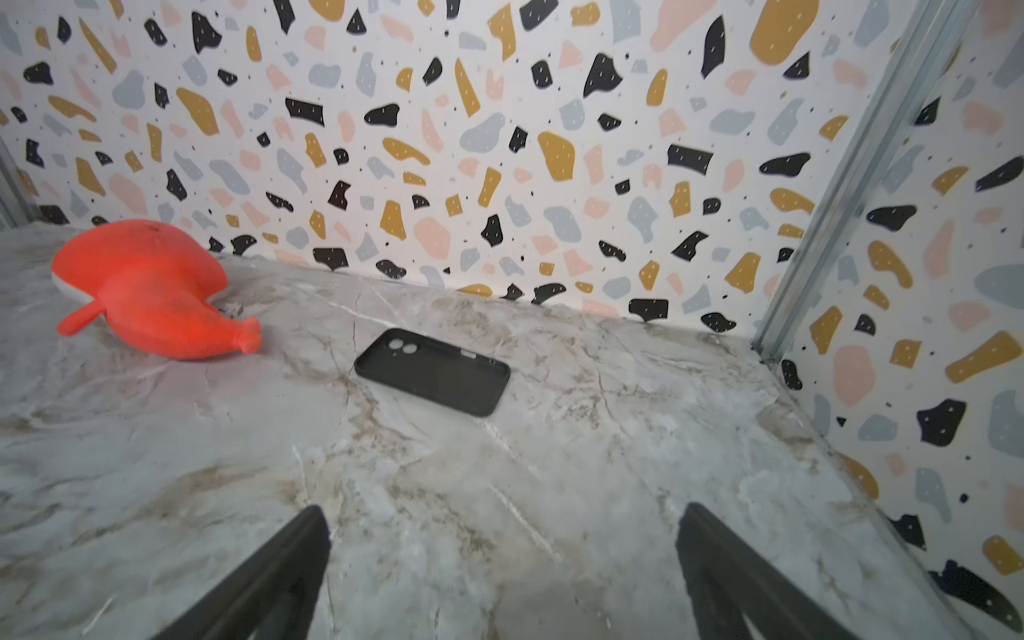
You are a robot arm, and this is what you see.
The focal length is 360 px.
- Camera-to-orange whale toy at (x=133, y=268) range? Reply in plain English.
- The distance between the lens and the orange whale toy at (x=133, y=268) is 0.340 metres.
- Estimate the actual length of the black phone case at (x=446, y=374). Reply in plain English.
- Physically, the black phone case at (x=446, y=374) is about 0.153 metres in length.
